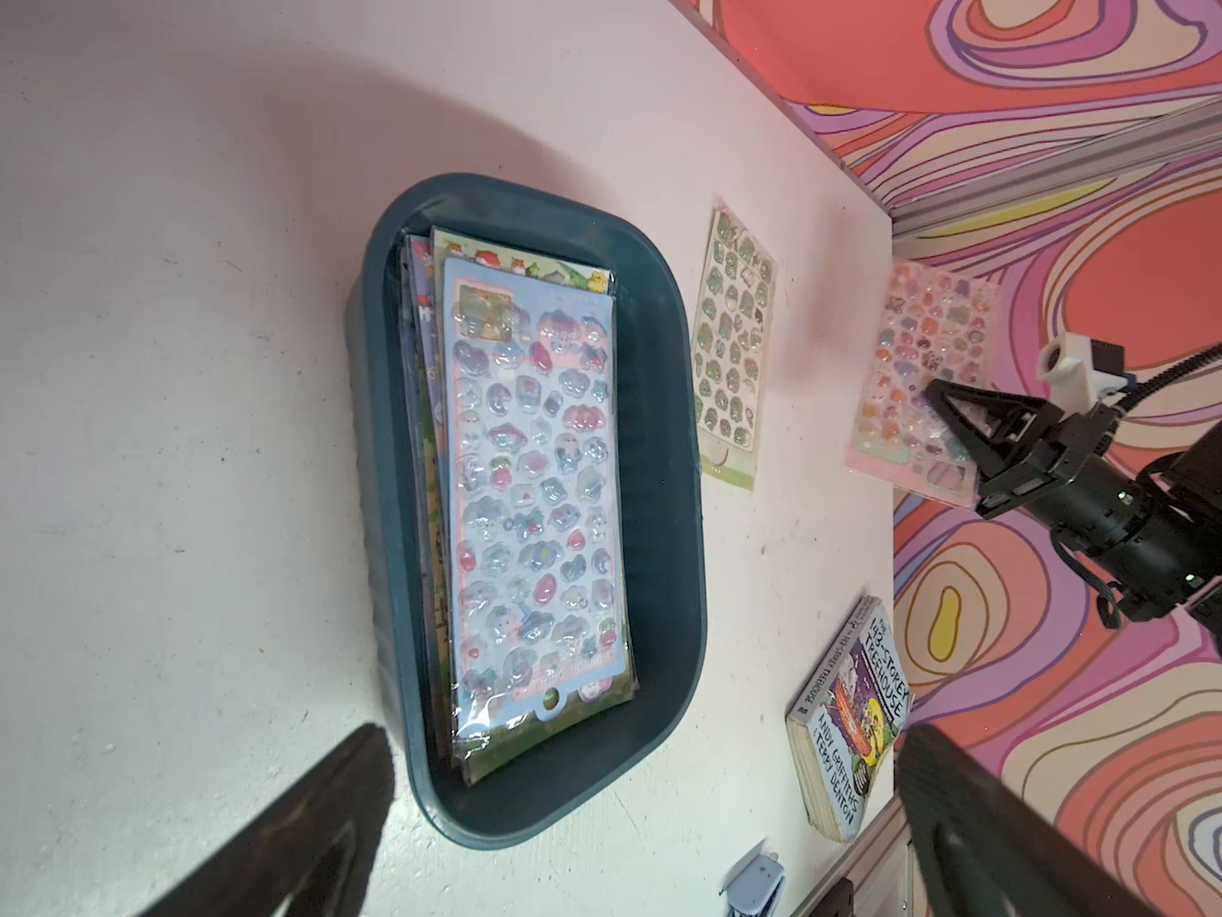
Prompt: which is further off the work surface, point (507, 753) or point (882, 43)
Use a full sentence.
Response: The one that's higher is point (882, 43).

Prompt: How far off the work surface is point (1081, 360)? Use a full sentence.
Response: Relative to the work surface, the height of point (1081, 360) is 202 millimeters.

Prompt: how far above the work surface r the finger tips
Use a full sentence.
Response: To bring its tips level with the work surface, the hand must descend 176 millimeters.

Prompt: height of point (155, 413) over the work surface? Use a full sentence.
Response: Relative to the work surface, the height of point (155, 413) is 0 millimeters.

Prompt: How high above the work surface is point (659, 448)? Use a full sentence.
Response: Measured up from the work surface, point (659, 448) is at 45 millimeters.

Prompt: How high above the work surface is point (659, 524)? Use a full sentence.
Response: Measured up from the work surface, point (659, 524) is at 42 millimeters.

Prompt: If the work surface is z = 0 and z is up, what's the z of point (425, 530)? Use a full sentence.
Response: Point (425, 530) is 29 millimeters above the work surface.

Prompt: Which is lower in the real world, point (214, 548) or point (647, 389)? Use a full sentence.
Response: The one that's lower is point (214, 548).

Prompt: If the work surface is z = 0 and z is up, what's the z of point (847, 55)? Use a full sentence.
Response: Point (847, 55) is 49 millimeters above the work surface.

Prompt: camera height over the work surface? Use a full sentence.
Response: The camera is 244 millimeters above the work surface.

